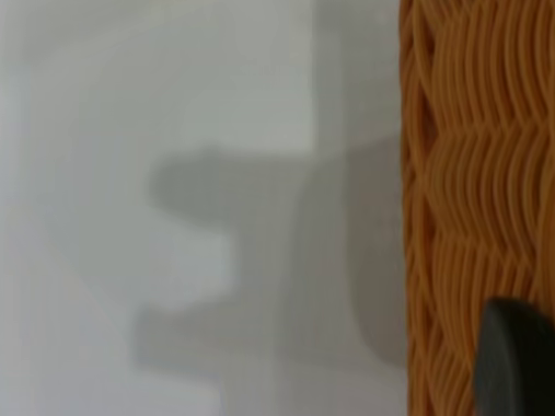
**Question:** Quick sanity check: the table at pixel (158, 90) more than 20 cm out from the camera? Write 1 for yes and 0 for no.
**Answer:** 1

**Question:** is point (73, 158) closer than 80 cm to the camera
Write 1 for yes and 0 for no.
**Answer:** 1

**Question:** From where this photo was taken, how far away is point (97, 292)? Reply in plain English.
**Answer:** It's roughly 30.4 cm from the lens.

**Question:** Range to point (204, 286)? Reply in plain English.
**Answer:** I'd estimate 30.4 cm.

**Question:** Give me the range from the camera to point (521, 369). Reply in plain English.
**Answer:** 10.0 cm, roughly.

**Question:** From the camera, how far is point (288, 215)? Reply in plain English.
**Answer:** The depth is 30.4 cm.

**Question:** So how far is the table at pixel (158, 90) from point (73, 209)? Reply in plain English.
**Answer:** I'd say 6.5 cm.

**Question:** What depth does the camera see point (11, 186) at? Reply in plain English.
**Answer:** Around 30.2 cm.

